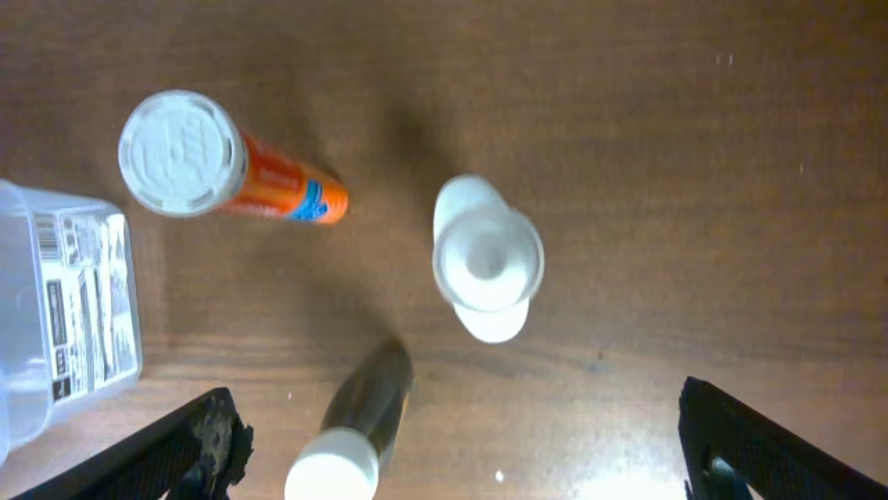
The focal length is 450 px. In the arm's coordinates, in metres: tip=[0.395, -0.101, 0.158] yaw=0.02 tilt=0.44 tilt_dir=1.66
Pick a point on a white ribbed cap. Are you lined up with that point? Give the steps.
White ribbed cap: pixel (489, 245)
Spot straight below the gripper: (450, 313)
Offset right in the picture ≈ 0.013 m
Offset up in the picture ≈ 0.036 m
Picture right, in the arm's axes = (cos(yaw), sin(yaw)) = (cos(0.02), sin(0.02)) = (1.000, 0.020)
Picture up, in the arm's axes = (-sin(yaw), cos(yaw)) = (-0.020, 1.000)
Move = offset right × picture right + offset up × picture up = 0.013 × (1.000, 0.020) + 0.036 × (-0.020, 1.000) = (0.012, 0.036) m
New position = tip + move = (0.395, -0.101) + (0.012, 0.036) = (0.407, -0.065) m
Distance to move = √(0.012² + 0.036²) = 0.038 m
Lined up (within 0.02 m)? 0.038 ≥ 0.02, so no
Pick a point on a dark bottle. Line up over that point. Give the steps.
Dark bottle: pixel (343, 459)
Spot straight below the gripper: (450, 313)
Offset right in the picture ≈ -0.035 m
Offset up in the picture ≈ -0.036 m
Picture right, in the arm's axes = (cos(yaw), sin(yaw)) = (cos(0.02), sin(0.02)) = (1.000, 0.020)
Picture up, in the arm's axes = (-sin(yaw), cos(yaw)) = (-0.020, 1.000)
Move = offset right × picture right + offset up × picture up = -0.035 × (1.000, 0.020) + (-0.036) × (-0.020, 1.000) = (-0.034, -0.037) m
New position = tip + move = (0.395, -0.101) + (-0.034, -0.037) = (0.361, -0.138) m
Distance to move = √((-0.034)² + (-0.037)²) = 0.050 m
Lined up already (within 0.02 m)? 0.050 ≥ 0.02, so no
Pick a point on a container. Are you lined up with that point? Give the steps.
Container: pixel (70, 313)
Spot straight below the gripper: (450, 313)
Offset right in the picture ≈ -0.180 m
Offset up in the picture ≈ 0.004 m
Picture right, in the arm's axes = (cos(yaw), sin(yaw)) = (cos(0.02), sin(0.02)) = (1.000, 0.020)
Picture up, in the arm's axes = (-sin(yaw), cos(yaw)) = (-0.020, 1.000)
Move = offset right × picture right + offset up × picture up = -0.180 × (1.000, 0.020) + 0.004 × (-0.020, 1.000) = (-0.180, 0.000) m
New position = tip + move = (0.395, -0.101) + (-0.180, 0.000) = (0.215, -0.101) m
Distance to move = √((-0.180)² + 0.000²) = 0.180 m
Lined up (within 0.02 m)? 0.180 ≥ 0.02, so no
